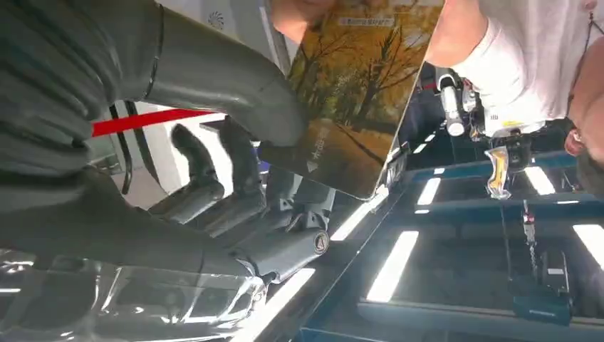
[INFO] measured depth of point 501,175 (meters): 1.27
